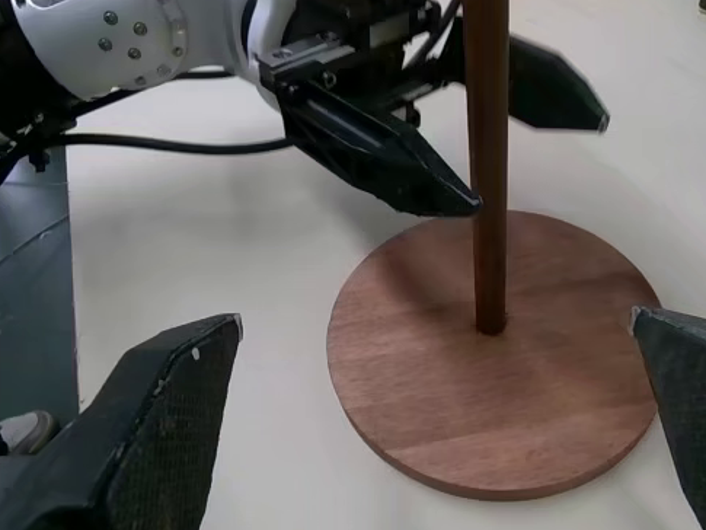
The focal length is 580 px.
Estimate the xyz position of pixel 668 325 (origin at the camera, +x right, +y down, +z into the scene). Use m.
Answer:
(0.050, 0.010, 0.088)

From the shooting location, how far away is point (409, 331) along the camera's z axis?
246 mm

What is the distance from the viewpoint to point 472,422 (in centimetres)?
21.4

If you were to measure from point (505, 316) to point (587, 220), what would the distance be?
0.258ft

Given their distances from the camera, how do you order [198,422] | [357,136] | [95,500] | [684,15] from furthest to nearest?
[684,15] → [357,136] → [198,422] → [95,500]

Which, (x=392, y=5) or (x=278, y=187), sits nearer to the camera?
(x=392, y=5)

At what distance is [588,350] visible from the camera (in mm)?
225

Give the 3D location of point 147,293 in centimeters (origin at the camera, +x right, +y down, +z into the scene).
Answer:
(-10.5, 1.5, 29.9)

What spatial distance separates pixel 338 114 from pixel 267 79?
32 mm

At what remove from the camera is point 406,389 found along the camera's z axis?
22.8 centimetres

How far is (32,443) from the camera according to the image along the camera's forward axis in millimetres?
1079

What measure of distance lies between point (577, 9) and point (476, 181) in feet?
1.097

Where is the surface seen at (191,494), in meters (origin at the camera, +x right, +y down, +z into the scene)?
(-0.022, 0.031, 0.078)

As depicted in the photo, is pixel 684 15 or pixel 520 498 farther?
pixel 684 15

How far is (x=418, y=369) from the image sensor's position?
0.764ft

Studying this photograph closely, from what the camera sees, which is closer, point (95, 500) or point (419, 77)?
point (95, 500)

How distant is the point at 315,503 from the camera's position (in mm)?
213

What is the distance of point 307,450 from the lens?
22.7 cm

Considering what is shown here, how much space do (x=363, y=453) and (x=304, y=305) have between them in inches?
3.20

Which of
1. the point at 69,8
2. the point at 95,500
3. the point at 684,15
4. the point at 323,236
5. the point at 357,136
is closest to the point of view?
the point at 95,500

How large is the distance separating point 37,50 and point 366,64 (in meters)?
0.137

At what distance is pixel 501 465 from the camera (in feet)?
0.661
